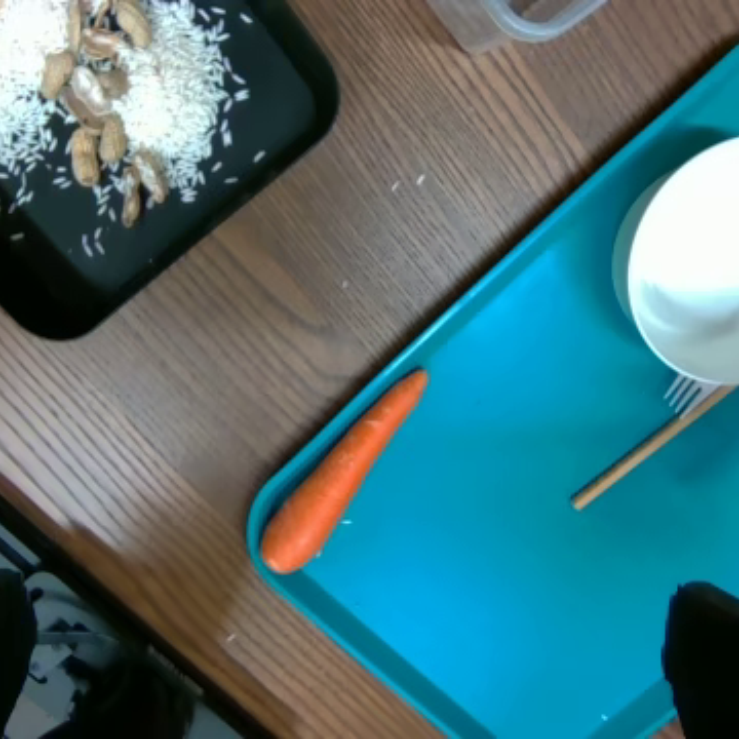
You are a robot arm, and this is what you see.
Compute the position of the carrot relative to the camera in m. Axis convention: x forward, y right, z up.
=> 0.359, -0.022, -0.077
